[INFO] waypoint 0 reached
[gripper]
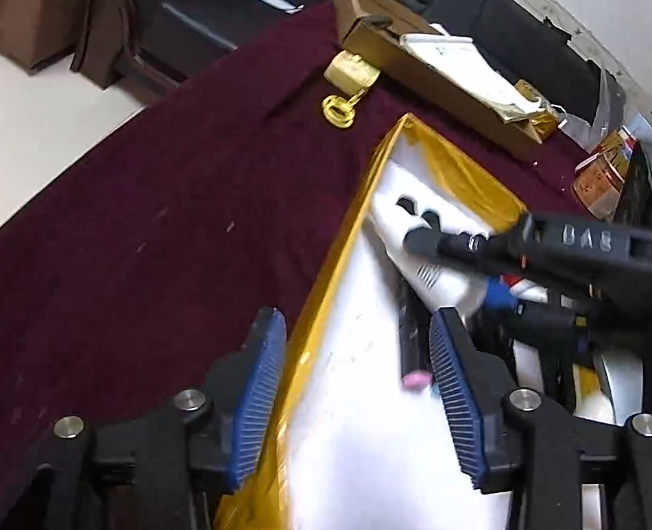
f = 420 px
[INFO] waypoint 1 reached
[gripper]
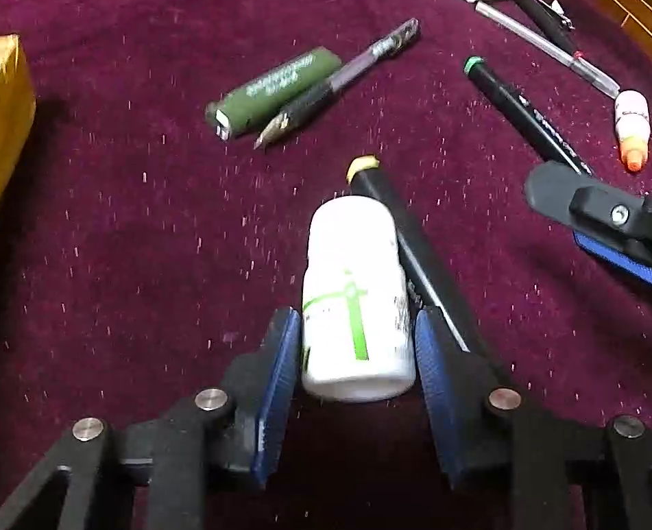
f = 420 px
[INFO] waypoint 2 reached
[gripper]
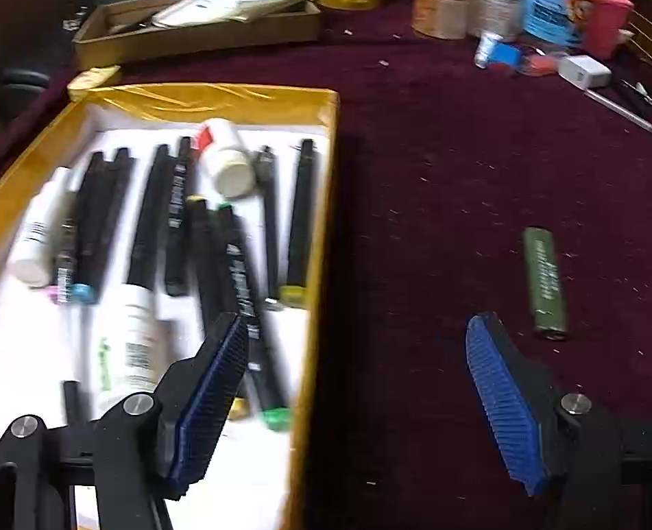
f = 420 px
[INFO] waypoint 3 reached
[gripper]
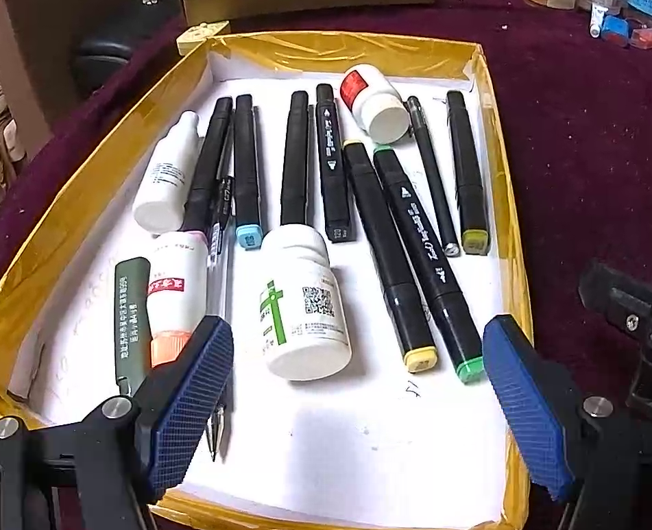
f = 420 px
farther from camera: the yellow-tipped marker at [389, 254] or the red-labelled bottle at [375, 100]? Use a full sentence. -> Of the yellow-tipped marker at [389, 254] and the red-labelled bottle at [375, 100], the camera is farther from the red-labelled bottle.
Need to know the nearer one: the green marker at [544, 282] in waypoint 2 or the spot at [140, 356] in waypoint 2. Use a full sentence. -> Weighing the green marker at [544, 282] in waypoint 2 against the spot at [140, 356] in waypoint 2 for camera distance, the nearer is the spot at [140, 356] in waypoint 2.
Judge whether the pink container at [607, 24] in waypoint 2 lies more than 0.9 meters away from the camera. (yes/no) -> no
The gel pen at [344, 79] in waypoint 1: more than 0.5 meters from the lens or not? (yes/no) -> no
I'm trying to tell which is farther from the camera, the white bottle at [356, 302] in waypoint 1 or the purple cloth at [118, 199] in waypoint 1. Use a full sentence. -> In terms of distance to the camera, between the white bottle at [356, 302] in waypoint 1 and the purple cloth at [118, 199] in waypoint 1 the larger belongs to the purple cloth.
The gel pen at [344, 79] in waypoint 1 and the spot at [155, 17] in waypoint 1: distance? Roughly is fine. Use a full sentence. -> The distance of the gel pen at [344, 79] in waypoint 1 from the spot at [155, 17] in waypoint 1 is about 0.14 meters.
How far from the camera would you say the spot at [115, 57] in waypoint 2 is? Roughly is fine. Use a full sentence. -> The camera sees the spot at [115, 57] in waypoint 2 at a depth of 0.40 meters.
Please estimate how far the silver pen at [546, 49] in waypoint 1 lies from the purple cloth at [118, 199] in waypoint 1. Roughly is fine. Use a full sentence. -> The distance of the silver pen at [546, 49] in waypoint 1 from the purple cloth at [118, 199] in waypoint 1 is about 0.33 meters.
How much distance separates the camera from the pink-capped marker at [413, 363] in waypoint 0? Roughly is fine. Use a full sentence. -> Relative to the camera, the pink-capped marker at [413, 363] in waypoint 0 sits at a depth of 0.22 meters.
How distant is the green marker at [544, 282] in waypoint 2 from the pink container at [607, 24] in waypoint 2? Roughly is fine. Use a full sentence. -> The direct distance between the pink container at [607, 24] in waypoint 2 and the green marker at [544, 282] in waypoint 2 works out to 0.50 meters.
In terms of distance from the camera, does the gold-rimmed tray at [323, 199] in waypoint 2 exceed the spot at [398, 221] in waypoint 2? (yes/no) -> no
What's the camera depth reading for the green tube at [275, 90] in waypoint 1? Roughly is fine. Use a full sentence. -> The estimated depth of the green tube at [275, 90] in waypoint 1 from the camera is 0.19 meters.
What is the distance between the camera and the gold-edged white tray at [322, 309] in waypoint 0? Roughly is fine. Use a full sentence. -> The camera sees the gold-edged white tray at [322, 309] in waypoint 0 at a depth of 0.17 meters.
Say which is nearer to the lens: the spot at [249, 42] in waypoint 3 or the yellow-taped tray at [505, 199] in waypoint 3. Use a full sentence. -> The nearer to the camera, of the spot at [249, 42] in waypoint 3 and the yellow-taped tray at [505, 199] in waypoint 3, is the yellow-taped tray at [505, 199] in waypoint 3.
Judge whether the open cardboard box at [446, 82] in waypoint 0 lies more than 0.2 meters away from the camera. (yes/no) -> yes
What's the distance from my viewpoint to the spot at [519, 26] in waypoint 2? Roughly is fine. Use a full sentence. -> From the lens, the spot at [519, 26] in waypoint 2 is about 0.48 meters away.
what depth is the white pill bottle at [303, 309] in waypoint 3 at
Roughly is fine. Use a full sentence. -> The camera sees the white pill bottle at [303, 309] in waypoint 3 at a depth of 0.16 meters.
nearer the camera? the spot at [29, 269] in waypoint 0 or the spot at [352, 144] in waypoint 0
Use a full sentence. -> Of the two, the spot at [29, 269] in waypoint 0 and the spot at [352, 144] in waypoint 0, the one nearest the camera is the spot at [29, 269] in waypoint 0.
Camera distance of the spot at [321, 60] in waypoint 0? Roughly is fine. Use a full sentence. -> The distance from the camera to the spot at [321, 60] in waypoint 0 is 0.36 meters.
